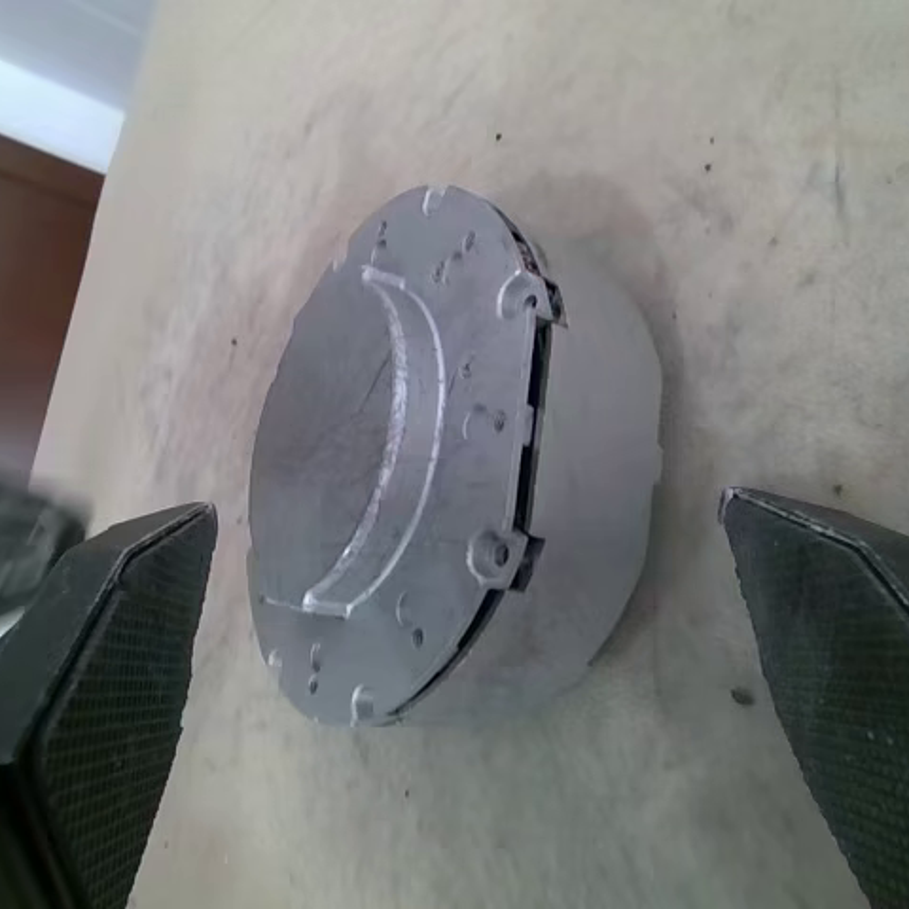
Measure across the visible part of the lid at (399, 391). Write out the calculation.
Actual span ≈ 8.2 cm
Edge pixels: (367, 722), (419, 189)
Span in pixels = √((419 - 367)² + (722 - 189)²) = 536 px
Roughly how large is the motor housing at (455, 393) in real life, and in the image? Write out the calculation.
Actual span ≈ 7.8 cm
Edge pixels: (455, 188), (455, 724)
Span in pixels = 724 - 188 = 536 px
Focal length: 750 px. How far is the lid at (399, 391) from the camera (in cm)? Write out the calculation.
Distance = focal length · actual span / span in pixels = 750 · 8.2 / 536 = 11.5 cm
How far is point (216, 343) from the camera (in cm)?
28.3
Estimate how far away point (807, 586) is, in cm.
7.8
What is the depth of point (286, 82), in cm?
26.9
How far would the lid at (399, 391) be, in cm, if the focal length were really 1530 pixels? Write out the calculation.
Distance = focal length · actual span / span in pixels = 1530 · 8.2 / 536 = 23.4 cm
